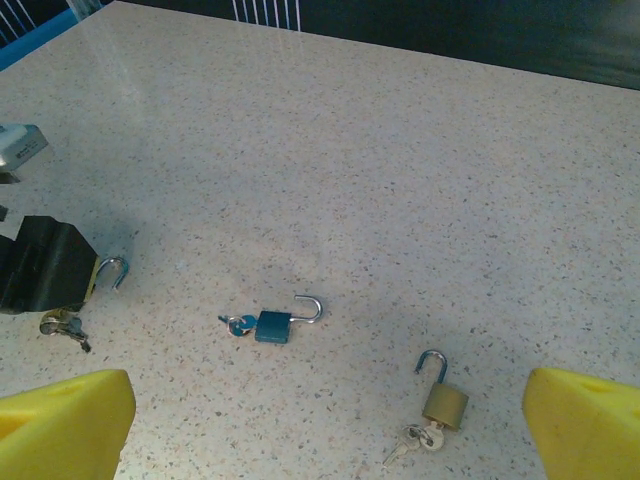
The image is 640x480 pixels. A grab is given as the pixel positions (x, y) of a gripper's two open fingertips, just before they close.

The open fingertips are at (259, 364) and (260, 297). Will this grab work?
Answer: Yes

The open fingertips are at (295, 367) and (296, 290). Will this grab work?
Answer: No

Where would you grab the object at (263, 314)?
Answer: [[257, 356], [264, 303]]

